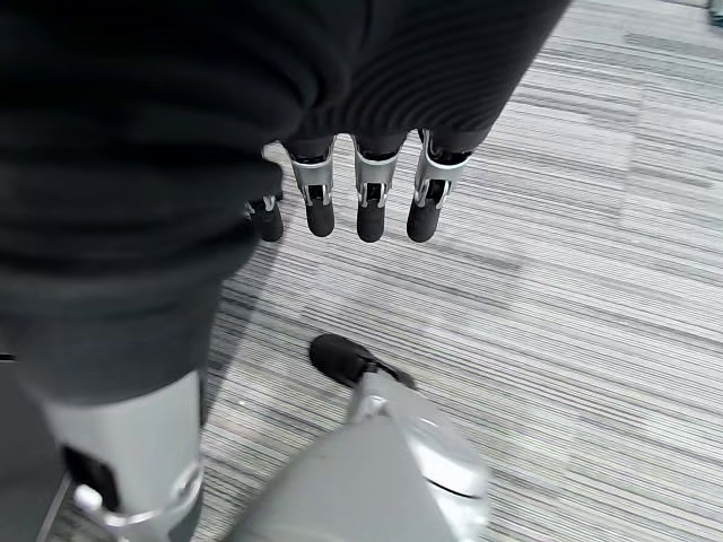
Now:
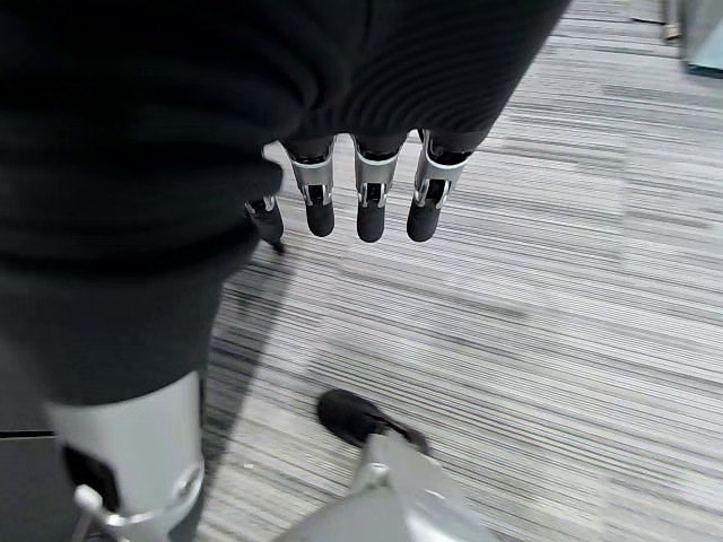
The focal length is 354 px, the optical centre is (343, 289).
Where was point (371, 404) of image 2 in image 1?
[362, 348]
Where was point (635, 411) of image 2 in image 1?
[611, 358]
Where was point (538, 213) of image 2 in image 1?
[543, 166]
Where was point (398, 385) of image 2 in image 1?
[388, 331]
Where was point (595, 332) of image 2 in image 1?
[584, 285]
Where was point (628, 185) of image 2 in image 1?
[637, 140]
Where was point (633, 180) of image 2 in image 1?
[642, 135]
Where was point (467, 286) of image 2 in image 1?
[464, 237]
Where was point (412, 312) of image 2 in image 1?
[408, 262]
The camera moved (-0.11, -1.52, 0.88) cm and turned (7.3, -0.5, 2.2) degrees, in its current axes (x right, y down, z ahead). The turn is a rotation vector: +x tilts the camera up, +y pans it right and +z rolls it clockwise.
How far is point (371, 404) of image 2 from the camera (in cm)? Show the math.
In image 1: (362, 348)
Lens distortion: small
With the camera's turn undone = (362, 348) rotated by (-7.3, 0.5, -2.2) degrees = (369, 395)
Disparity in y = 395 - 404 = -9 px, too small to triangulate
Depth ≈ 54.9 cm
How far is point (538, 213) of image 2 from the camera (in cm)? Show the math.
In image 1: (543, 166)
Lens distortion: small
With the camera's turn undone = (543, 166) rotated by (-7.3, 0.5, -2.2) degrees = (536, 207)
Disparity in y = 207 - 213 = -6 px, too small to triangulate
Depth ≈ 62.8 cm
